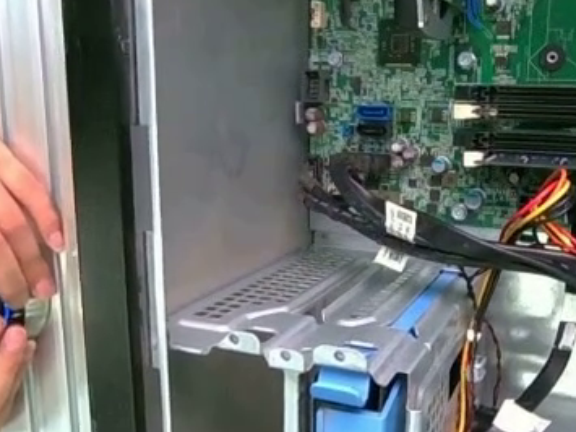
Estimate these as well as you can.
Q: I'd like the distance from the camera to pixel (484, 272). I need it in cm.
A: Pixel (484, 272) sits about 25.7 centimetres away.
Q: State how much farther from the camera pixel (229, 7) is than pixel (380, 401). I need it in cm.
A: Roughly 6.5 centimetres farther from the camera.
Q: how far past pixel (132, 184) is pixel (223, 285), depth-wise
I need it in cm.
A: Something like 7.7 centimetres.
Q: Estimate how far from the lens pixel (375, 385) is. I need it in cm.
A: 20.0 centimetres or so.
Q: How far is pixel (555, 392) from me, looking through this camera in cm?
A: Roughly 31.4 centimetres.
